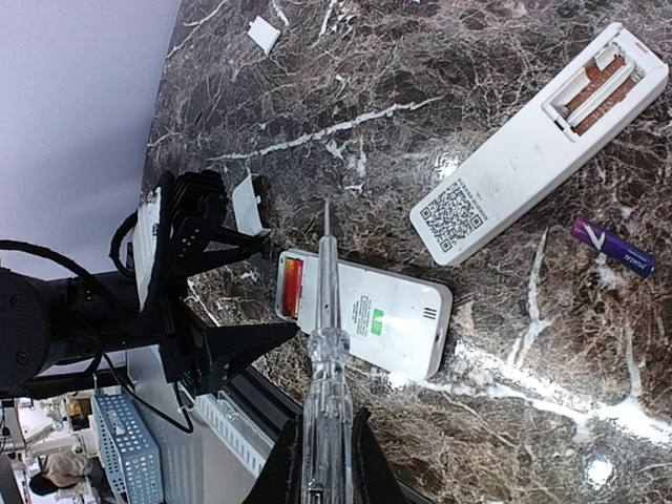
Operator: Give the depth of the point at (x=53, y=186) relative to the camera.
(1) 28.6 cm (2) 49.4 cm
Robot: 2
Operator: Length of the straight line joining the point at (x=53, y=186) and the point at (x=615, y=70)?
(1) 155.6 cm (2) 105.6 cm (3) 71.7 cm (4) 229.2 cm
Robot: 3
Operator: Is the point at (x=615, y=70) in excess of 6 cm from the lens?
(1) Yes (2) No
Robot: 1
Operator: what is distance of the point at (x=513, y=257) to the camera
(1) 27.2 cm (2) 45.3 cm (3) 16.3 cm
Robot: 3
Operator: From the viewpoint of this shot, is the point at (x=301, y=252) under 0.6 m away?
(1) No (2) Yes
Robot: 2
